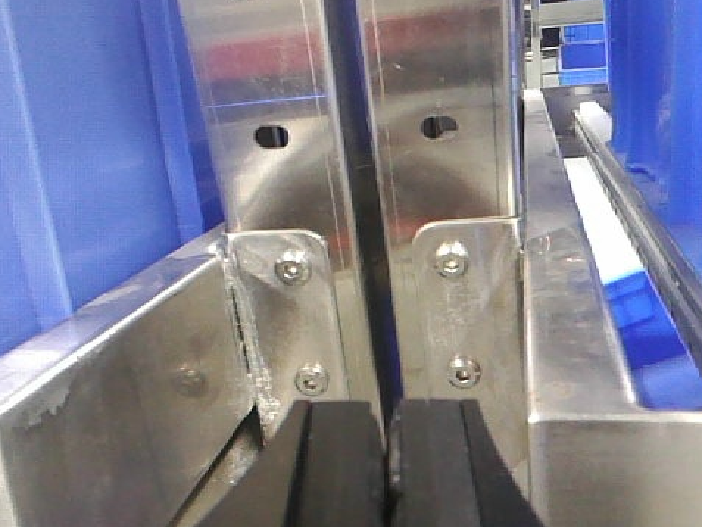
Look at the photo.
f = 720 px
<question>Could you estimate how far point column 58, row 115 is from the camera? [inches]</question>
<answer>about 9.6in</answer>
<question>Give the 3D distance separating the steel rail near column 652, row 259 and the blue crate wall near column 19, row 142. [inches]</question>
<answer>about 13.0in</answer>
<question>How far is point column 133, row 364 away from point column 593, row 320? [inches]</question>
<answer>about 5.7in</answer>
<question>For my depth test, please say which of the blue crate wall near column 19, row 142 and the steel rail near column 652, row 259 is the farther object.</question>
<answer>the steel rail</answer>
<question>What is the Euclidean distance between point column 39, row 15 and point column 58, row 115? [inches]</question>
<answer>about 1.3in</answer>
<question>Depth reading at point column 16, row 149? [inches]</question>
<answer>about 8.9in</answer>
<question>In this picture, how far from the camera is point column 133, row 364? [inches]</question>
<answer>about 9.4in</answer>
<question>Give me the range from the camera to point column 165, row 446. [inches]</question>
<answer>about 10.1in</answer>
